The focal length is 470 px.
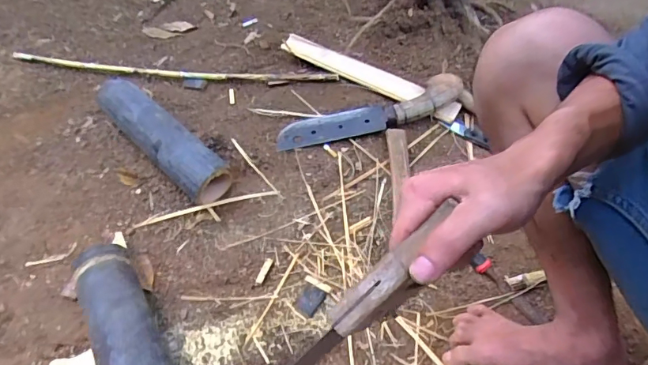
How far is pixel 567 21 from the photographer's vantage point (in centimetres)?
42.7

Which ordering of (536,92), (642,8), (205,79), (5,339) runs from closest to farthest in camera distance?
(536,92) < (5,339) < (205,79) < (642,8)

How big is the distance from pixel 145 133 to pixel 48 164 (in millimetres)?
212

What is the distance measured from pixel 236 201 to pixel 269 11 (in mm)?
603

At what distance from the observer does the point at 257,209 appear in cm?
80.3

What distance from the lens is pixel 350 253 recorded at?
0.75 metres

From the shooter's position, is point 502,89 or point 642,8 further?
point 642,8

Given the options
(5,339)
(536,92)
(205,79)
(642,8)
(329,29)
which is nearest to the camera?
(536,92)

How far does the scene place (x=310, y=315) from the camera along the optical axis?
2.268 ft

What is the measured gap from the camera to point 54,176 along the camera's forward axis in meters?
0.84

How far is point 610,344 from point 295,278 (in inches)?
16.72

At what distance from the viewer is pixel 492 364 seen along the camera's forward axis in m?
0.61

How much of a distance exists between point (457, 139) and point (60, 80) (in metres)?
0.86

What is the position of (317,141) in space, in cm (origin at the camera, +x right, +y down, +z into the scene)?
(-1.3, -8.0, 89.4)

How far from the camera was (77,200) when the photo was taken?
0.81 m

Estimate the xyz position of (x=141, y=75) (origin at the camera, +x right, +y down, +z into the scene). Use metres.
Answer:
(-0.406, -0.238, 1.033)

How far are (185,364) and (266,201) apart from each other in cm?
29.3

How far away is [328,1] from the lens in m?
1.19

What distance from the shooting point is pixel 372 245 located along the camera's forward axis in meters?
0.76

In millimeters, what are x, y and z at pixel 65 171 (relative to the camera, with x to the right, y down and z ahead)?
(-468, -19, 844)

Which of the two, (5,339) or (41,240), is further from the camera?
(41,240)

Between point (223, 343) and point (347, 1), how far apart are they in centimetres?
89.7

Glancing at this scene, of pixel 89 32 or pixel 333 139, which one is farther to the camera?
pixel 89 32
